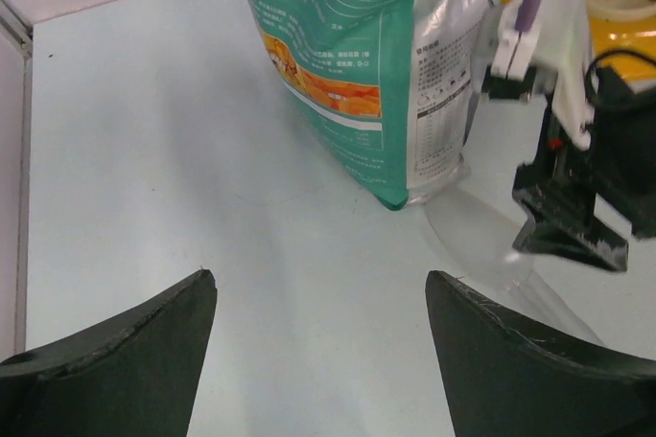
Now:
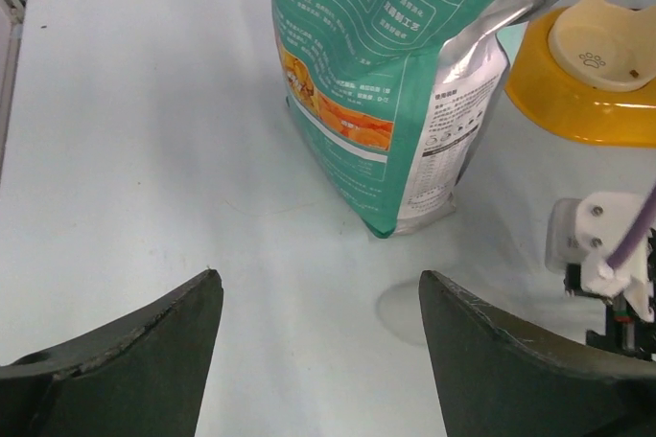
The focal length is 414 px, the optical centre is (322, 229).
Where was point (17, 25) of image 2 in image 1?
[29, 59]
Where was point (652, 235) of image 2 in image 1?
moved
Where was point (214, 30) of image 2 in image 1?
[208, 31]
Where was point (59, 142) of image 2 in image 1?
[77, 162]
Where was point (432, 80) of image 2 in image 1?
[410, 35]
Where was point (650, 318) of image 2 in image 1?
moved
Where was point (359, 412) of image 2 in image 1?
[391, 388]
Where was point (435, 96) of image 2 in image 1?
[417, 51]
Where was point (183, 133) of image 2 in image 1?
[190, 136]
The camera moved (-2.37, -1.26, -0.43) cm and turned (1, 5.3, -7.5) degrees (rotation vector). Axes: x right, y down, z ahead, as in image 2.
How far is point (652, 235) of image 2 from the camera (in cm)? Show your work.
Match in image 1: it moved, so can't triangulate
Depth ≈ 26.4 cm
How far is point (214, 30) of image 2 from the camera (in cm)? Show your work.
Match in image 1: (208, 31)
Lens distortion: small
Corrected for the turn = (208, 31) rotated by (-1, -5.3, 7.5) degrees = (194, 19)
Shift in x = 194 - 214 = -20 px
Pixels from centre = 194 - 322 = -128 px
Depth = (focal length · move right - pixels from centre · move ahead) / shift = (414 · (-2.37) - (-128) · (-0.43)) / (-20) = (-981.18 - 55.04) / (-20) = -1036.22 / (-20) = 51.8 cm
